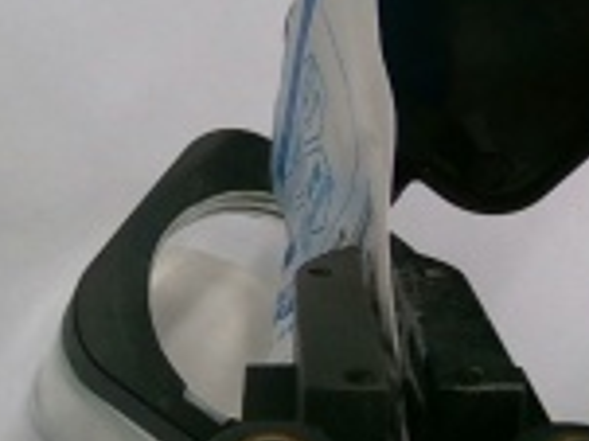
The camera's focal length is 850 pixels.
How far apart are point (87, 321) and point (25, 142) in real space, point to point? Answer in millimeters. Leave out the unit.
Answer: 121
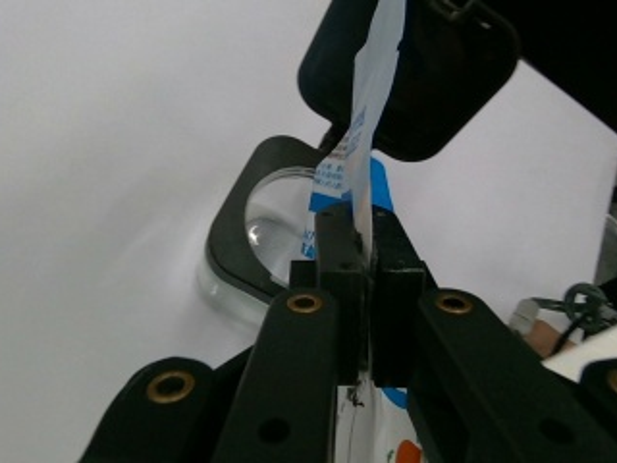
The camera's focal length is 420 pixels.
How far apart are point (56, 382) and point (54, 218) in real space, point to point? Answer in millimeters. Leave out the unit.
Answer: 86
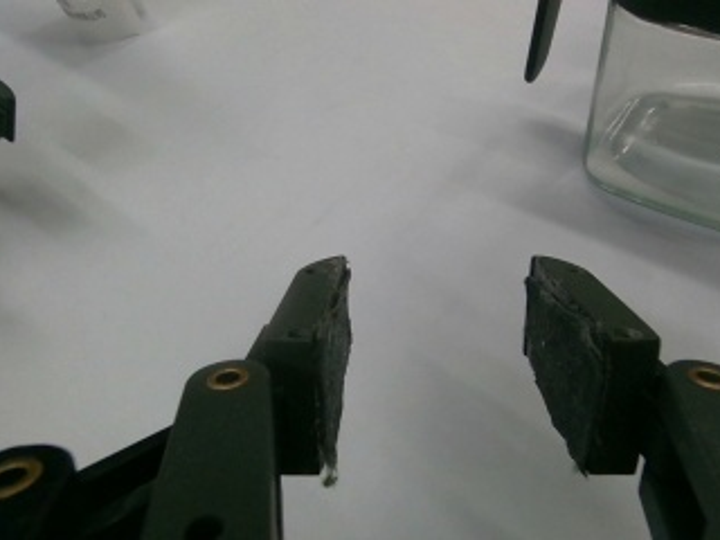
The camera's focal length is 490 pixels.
How far apart are point (199, 73) and the jar seen at (712, 140) in real space, point to point? Answer in millimeters. Leave out the unit.
Answer: 263
